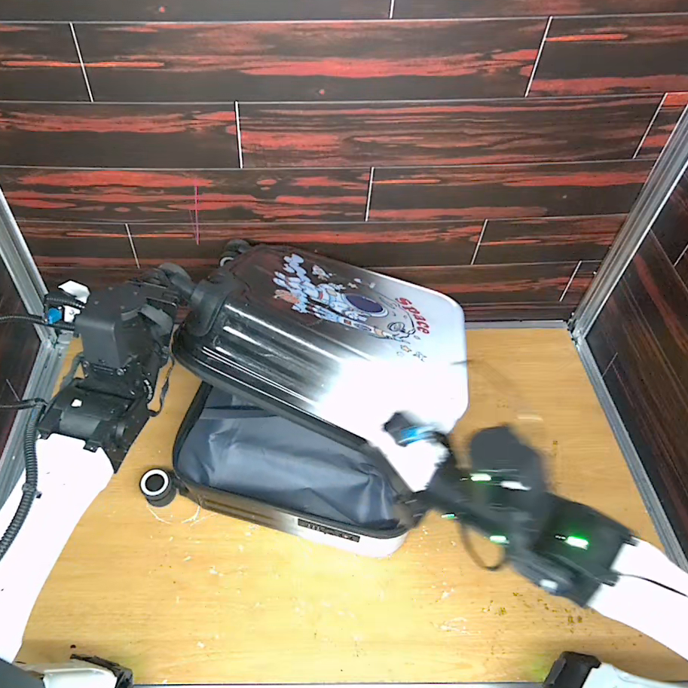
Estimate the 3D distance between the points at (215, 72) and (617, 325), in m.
0.90
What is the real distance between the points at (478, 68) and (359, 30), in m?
0.19
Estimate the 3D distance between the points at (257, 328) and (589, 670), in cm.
57.0
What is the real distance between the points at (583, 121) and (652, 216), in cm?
24.8
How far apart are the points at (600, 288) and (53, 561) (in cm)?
114.8
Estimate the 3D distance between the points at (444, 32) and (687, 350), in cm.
64.3
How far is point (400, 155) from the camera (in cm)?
93.5
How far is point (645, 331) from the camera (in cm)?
103.2
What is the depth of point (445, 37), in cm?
79.6
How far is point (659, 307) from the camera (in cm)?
99.6
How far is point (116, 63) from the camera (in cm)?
82.3
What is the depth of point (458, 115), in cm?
89.1
